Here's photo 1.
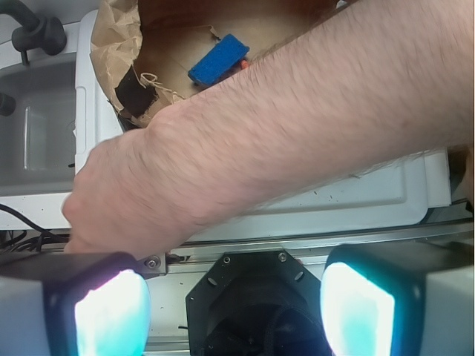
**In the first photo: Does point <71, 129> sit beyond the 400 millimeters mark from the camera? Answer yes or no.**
no

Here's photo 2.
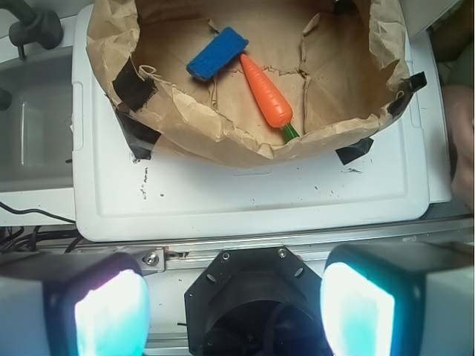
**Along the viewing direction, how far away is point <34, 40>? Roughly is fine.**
about 274 millimeters

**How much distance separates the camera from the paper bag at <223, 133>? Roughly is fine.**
about 168 millimeters

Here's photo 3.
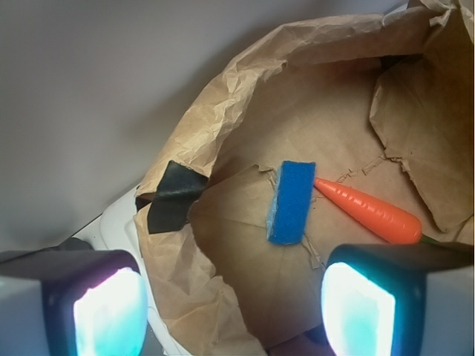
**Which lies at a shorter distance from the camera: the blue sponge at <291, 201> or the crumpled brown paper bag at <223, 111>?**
the crumpled brown paper bag

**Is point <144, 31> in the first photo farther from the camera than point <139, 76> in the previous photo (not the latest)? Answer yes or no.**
yes

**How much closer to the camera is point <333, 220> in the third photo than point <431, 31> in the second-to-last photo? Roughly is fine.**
66 millimeters

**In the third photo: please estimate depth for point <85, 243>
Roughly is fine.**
about 257 millimeters

